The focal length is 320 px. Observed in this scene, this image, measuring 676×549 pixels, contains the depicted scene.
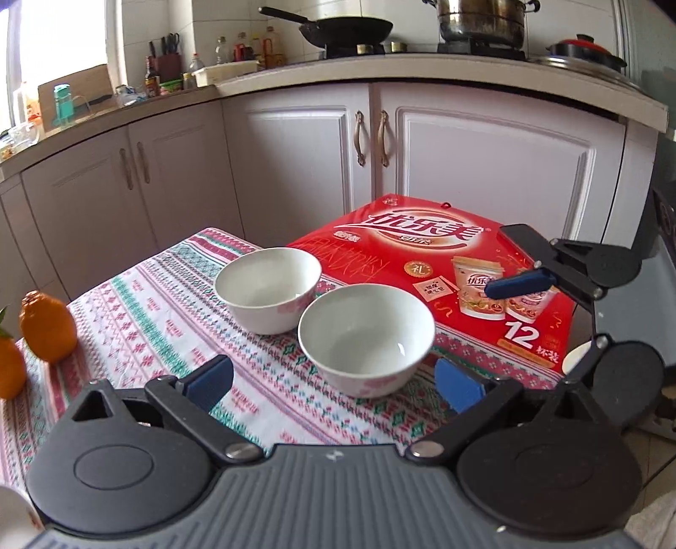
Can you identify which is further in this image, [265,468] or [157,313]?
[157,313]

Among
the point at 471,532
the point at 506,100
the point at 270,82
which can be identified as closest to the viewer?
the point at 471,532

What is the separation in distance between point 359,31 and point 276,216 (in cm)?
69.9

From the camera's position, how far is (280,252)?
13.84 inches

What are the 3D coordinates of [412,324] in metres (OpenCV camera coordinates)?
(0.067, 0.035, 0.264)

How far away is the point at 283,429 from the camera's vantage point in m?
0.23

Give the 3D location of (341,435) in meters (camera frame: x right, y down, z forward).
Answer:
(0.005, 0.115, 0.220)

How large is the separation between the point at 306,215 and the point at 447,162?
501 mm

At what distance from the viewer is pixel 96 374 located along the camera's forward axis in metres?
0.27

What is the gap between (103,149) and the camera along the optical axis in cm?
69.3

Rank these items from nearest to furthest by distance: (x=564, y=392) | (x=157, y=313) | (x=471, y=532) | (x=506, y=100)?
1. (x=471, y=532)
2. (x=564, y=392)
3. (x=157, y=313)
4. (x=506, y=100)

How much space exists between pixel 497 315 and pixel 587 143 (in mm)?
436

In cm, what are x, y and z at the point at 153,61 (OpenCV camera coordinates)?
(-80.5, -98.7, 96.0)

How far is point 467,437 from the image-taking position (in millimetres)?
61

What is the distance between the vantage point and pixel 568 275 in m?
0.17

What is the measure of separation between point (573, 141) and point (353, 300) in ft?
1.82

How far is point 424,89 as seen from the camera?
22.44 inches

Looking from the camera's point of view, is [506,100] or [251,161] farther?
[251,161]

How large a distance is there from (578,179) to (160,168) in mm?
1159

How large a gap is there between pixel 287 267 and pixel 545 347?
30.7cm

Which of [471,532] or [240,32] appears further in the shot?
[240,32]

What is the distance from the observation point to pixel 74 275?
74.0 centimetres

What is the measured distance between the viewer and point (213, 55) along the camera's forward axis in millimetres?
1009
